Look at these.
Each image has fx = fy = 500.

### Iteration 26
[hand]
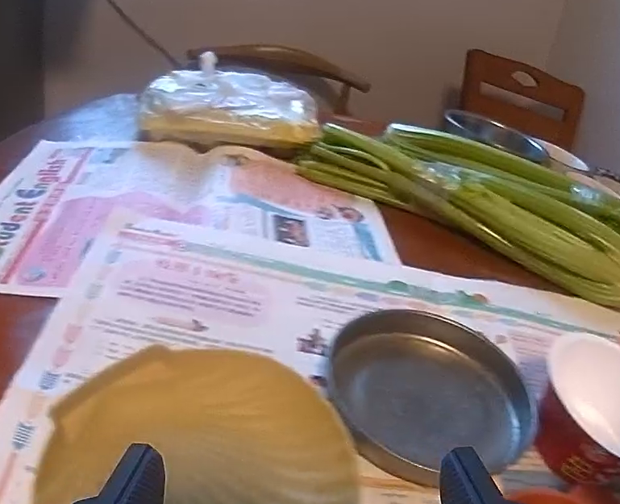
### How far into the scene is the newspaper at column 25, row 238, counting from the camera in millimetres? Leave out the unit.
350

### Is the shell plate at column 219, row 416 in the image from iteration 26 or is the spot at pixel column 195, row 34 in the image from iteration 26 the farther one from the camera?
spot at pixel column 195, row 34 in the image from iteration 26

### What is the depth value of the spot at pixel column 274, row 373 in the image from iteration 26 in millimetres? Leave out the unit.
257


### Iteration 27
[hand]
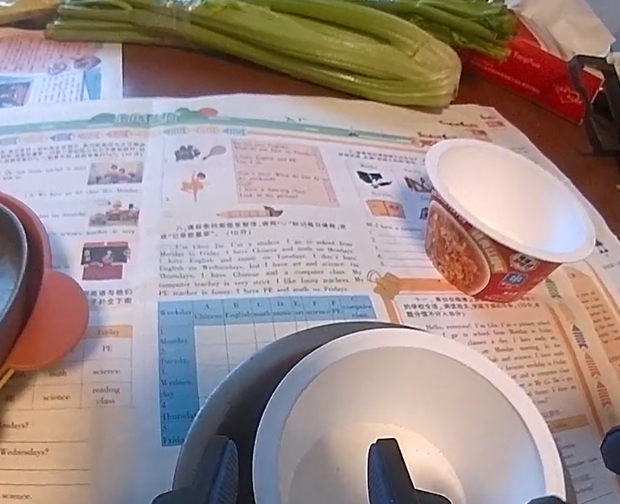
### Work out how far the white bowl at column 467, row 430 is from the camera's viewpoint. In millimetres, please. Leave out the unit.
182

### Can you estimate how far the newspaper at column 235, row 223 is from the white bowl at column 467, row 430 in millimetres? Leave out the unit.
165


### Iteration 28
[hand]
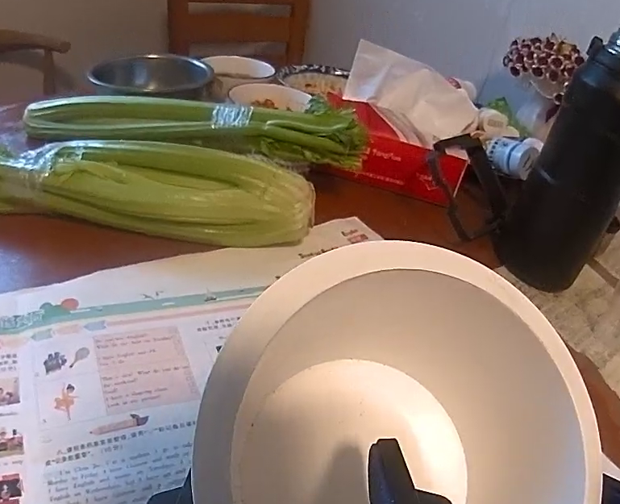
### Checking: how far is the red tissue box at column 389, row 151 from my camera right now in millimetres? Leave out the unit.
545

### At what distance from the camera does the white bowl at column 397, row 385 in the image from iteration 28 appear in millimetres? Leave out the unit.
151

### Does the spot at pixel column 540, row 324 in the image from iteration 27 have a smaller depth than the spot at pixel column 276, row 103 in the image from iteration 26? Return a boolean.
true

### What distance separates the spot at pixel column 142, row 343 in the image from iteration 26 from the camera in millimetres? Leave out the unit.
286

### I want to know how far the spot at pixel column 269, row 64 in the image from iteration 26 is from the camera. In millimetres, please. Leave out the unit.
1318

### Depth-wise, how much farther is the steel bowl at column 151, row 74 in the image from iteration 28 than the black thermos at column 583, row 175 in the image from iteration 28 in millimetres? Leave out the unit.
206

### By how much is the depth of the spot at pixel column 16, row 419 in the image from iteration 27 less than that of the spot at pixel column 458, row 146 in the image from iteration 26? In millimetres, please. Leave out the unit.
436

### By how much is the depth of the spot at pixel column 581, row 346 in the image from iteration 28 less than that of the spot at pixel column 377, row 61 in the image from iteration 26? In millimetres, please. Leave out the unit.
969

